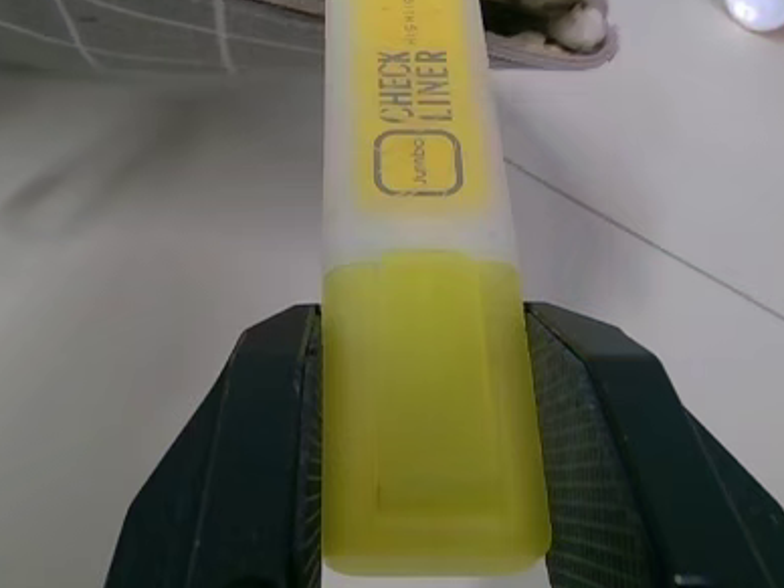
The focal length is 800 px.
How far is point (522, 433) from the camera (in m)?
0.088
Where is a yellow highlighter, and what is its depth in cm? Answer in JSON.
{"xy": [421, 247], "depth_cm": 10.1}
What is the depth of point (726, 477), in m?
0.064
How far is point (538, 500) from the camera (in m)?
0.084
